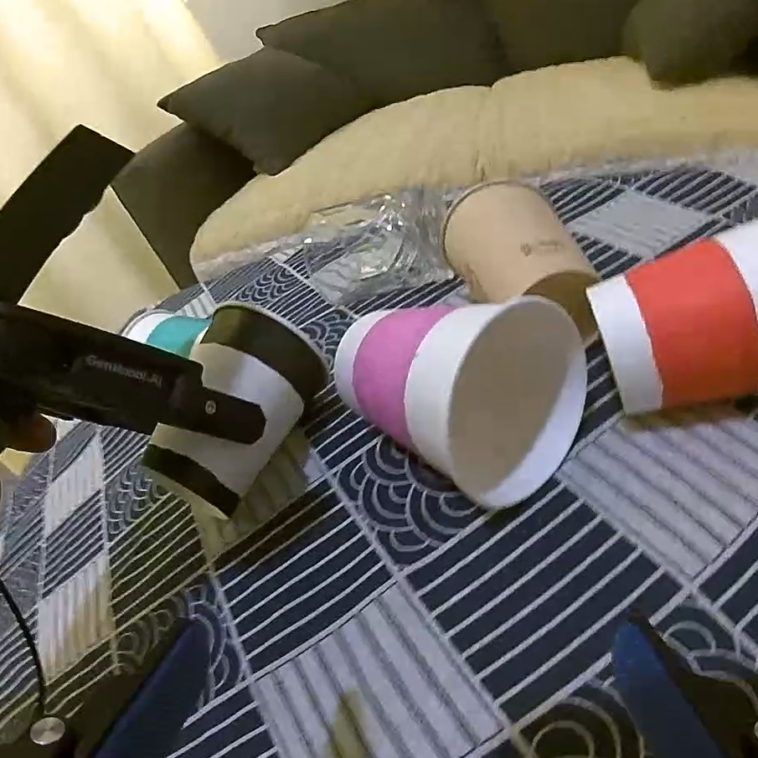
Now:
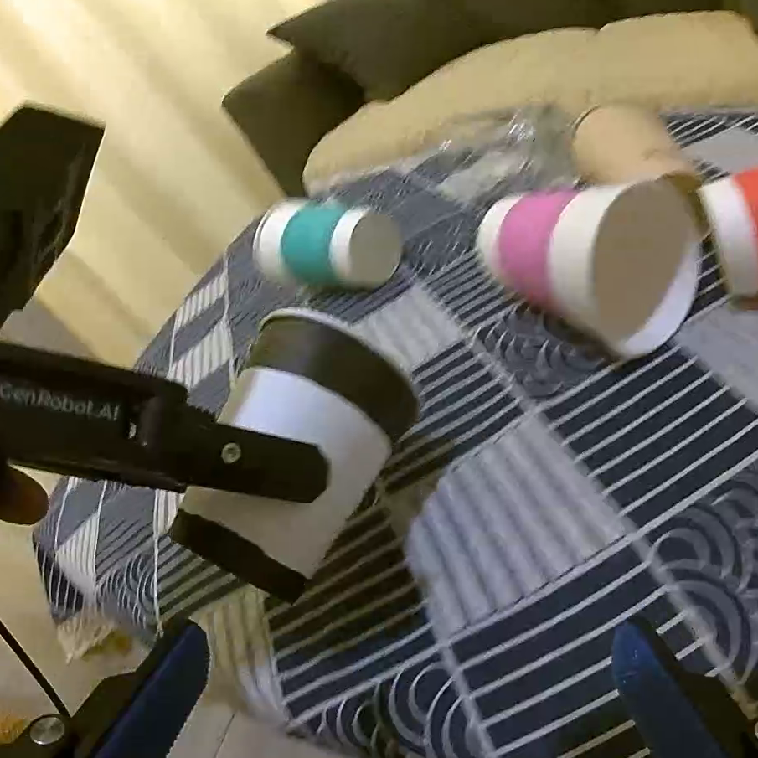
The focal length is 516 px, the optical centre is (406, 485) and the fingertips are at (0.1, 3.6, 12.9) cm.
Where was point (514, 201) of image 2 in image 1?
[377, 318]
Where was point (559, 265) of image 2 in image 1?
[414, 412]
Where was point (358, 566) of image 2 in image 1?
[227, 752]
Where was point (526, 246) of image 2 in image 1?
[383, 381]
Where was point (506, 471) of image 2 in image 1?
[370, 652]
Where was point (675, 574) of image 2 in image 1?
out of view
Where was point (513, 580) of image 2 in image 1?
out of view
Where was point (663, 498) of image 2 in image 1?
[548, 679]
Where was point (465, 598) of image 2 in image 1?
out of view
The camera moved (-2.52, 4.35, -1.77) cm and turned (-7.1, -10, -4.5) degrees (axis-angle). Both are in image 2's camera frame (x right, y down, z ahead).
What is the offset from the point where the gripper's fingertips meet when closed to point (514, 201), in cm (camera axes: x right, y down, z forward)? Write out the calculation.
In image 1: (377, 318)
Lens distortion: too large to triangulate
Estimated depth ≈ 22.0 cm
Right of the camera ≈ 5.3 cm
Down from the camera ≈ -13.9 cm
Offset = (right, down, depth) − fingertips = (5.3, -13.9, 22.0) − (0.1, 3.6, 12.9) = (5.2, -17.5, 9.1) cm
Between the fingers? no
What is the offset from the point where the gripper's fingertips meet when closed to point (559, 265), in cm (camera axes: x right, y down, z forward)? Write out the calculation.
In image 1: (414, 412)
Lens distortion: too large to triangulate
Estimated depth ≈ 18.6 cm
Right of the camera ≈ 6.1 cm
Down from the camera ≈ -8.8 cm
Offset = (right, down, depth) − fingertips = (6.1, -8.8, 18.6) − (0.1, 3.6, 12.9) = (6.0, -12.4, 5.7) cm
Between the fingers? no
